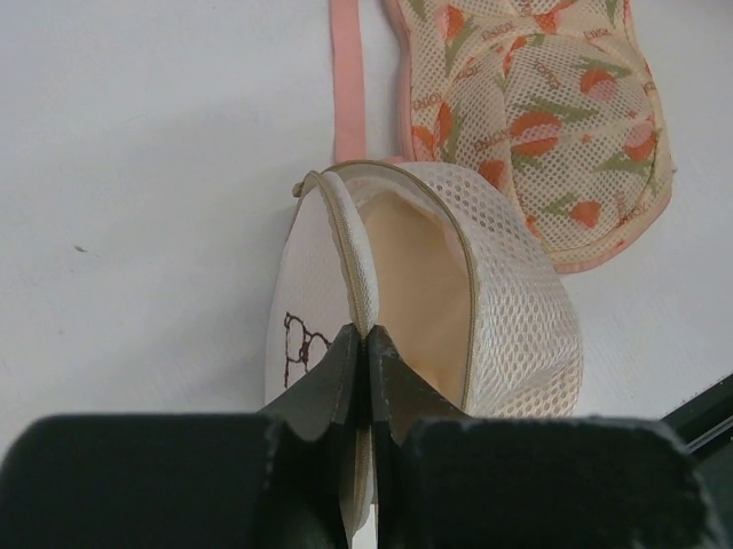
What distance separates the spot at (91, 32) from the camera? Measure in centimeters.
28.6 centimeters or so.
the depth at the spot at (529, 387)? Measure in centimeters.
Maybe 19.3 centimeters.
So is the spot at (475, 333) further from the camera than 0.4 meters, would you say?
no
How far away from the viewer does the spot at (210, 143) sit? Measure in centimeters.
It's 28.8 centimeters away.
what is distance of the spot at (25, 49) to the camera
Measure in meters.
Maybe 0.280 meters.
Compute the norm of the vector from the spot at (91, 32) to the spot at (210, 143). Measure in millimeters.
About 105 millimeters apart.
